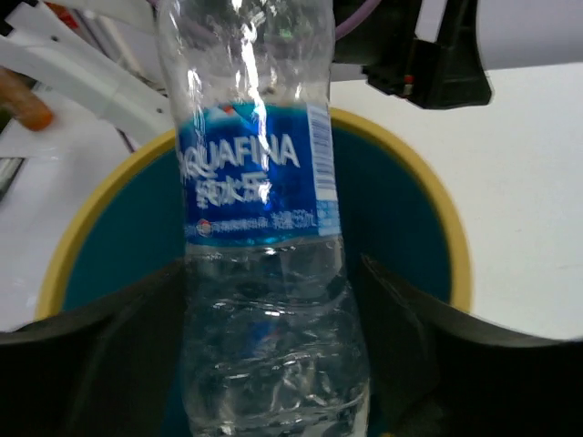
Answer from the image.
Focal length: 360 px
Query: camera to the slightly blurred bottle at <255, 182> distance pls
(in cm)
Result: about 11.9 centimeters
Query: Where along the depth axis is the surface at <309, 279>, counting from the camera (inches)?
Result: about 4.6 inches
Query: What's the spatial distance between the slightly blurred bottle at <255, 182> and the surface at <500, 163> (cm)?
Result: about 51.6 centimeters
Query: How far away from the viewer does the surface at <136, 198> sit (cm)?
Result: about 26.8 centimeters
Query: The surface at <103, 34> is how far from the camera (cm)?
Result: about 63.7 centimeters
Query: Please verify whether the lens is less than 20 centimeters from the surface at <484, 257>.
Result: no
